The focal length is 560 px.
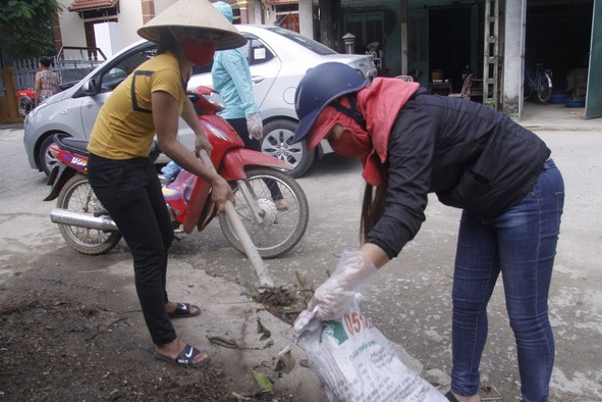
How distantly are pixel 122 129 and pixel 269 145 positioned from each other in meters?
4.00

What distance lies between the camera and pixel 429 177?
5.79ft

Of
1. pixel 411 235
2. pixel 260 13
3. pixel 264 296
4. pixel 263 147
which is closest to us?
pixel 411 235

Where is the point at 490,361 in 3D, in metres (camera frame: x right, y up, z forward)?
(0.97, -0.82, 2.87)

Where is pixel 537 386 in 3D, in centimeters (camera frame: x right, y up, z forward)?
(91, -71, 216)

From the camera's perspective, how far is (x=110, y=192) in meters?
2.74

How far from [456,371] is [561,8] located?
15.6 m

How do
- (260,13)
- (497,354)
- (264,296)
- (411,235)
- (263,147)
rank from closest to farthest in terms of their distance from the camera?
(411,235)
(497,354)
(264,296)
(263,147)
(260,13)

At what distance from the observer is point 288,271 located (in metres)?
4.12

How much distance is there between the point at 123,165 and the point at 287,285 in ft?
5.09

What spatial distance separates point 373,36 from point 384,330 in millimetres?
13208

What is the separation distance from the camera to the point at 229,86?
5319mm

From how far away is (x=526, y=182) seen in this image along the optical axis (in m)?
2.00

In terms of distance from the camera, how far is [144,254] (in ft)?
9.16

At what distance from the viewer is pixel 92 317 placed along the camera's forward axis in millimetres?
3351

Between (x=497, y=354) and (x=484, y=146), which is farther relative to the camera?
(x=497, y=354)

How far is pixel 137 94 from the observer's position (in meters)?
2.64

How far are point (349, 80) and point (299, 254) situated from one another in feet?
8.69

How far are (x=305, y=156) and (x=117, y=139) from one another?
402cm

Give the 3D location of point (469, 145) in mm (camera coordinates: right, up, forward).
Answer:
(574, 190, 1920)

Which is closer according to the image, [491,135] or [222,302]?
[491,135]

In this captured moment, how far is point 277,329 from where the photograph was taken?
3.18 m
